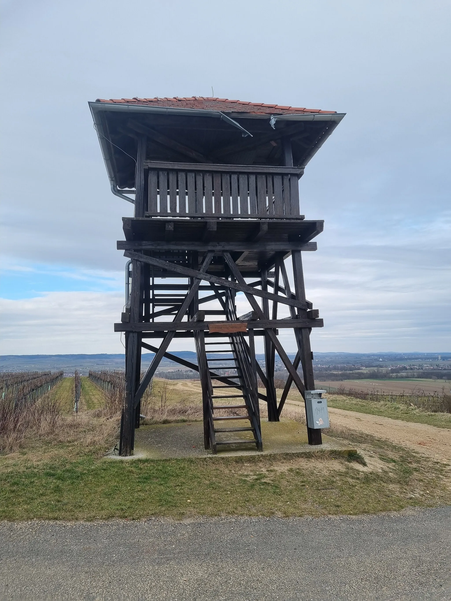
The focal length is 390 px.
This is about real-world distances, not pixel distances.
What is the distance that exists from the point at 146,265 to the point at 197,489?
21.8 ft

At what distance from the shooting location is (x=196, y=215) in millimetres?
8883

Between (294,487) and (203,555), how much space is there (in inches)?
103

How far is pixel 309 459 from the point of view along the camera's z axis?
7.82 metres

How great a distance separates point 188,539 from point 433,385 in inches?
2660

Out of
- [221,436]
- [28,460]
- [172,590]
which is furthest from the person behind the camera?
[221,436]

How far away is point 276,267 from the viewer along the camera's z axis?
11.2 m

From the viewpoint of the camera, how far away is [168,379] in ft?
227

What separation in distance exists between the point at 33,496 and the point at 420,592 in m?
5.23

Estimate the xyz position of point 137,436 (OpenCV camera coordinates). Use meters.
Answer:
(-2.24, 3.45, 9.81)

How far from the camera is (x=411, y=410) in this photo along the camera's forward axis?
22.3m

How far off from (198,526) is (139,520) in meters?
0.78

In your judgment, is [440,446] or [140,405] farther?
[140,405]

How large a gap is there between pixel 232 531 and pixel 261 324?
16.4 ft

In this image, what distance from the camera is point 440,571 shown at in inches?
153

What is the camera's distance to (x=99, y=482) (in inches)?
251

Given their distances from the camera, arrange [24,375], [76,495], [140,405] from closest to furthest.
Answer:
[76,495], [140,405], [24,375]

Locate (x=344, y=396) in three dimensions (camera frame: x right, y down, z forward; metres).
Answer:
(10.30, 8.34, 33.53)

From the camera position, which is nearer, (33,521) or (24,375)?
(33,521)

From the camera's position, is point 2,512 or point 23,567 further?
point 2,512

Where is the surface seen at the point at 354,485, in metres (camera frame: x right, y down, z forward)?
(2.19, 3.13, 6.53)

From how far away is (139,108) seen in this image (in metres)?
8.35

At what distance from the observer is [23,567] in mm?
3859
